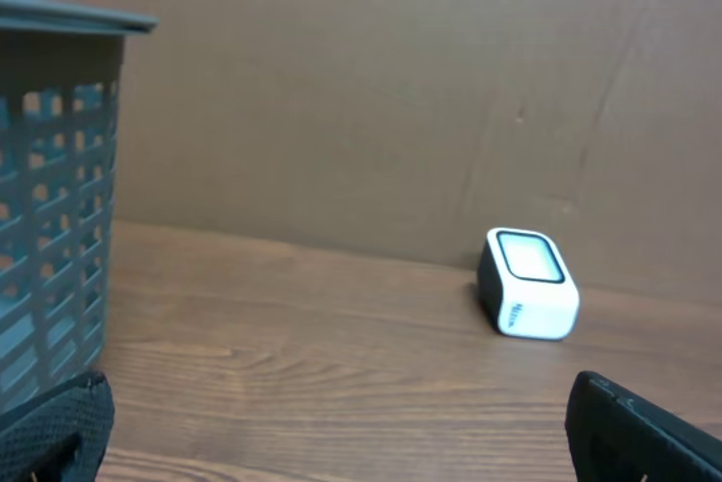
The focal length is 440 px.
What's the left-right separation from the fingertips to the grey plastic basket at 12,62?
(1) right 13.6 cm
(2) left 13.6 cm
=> (2) left 13.6 cm
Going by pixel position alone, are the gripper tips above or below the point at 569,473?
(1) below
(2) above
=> (2) above
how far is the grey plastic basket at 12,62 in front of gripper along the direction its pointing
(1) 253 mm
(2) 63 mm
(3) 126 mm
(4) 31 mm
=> (3) 126 mm
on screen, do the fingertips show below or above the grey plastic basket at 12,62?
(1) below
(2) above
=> (1) below
